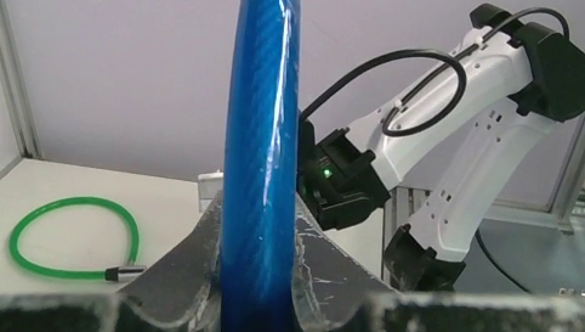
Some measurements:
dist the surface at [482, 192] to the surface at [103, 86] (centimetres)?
I get 70.1cm.

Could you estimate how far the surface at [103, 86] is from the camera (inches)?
Roughly 37.8in from the viewpoint.

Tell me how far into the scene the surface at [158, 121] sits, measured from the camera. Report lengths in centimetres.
I'd say 98.1cm.

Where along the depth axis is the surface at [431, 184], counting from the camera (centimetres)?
Roughly 96.6cm.

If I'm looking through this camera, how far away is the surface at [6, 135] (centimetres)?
Approximately 99.3cm.

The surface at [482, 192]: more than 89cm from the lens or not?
No.

